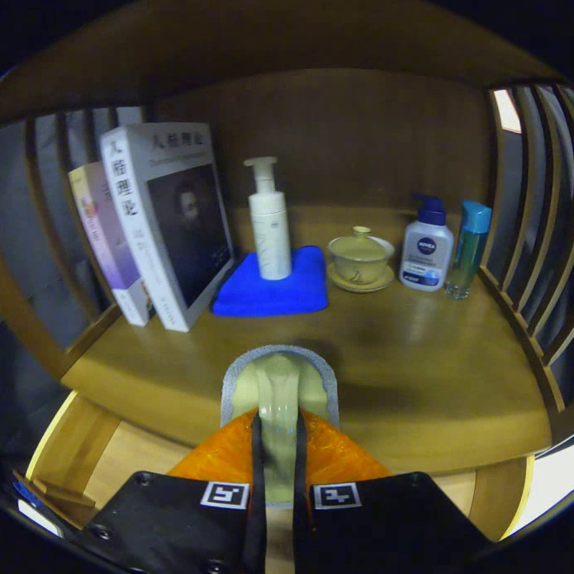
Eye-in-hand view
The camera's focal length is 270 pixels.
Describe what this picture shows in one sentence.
A gripper with orange fingers reaches toward a wooden shelf that has books, bottles, a blue cloth and a lidded cup on it.

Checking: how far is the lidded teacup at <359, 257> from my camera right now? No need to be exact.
29 cm

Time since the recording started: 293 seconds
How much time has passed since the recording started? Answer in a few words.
293 seconds

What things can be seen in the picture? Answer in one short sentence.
There are two books, a few bottles, a folded blue cloth, a lidded cup on a saucer, a pale green object by the gripper, and a wooden shelf.

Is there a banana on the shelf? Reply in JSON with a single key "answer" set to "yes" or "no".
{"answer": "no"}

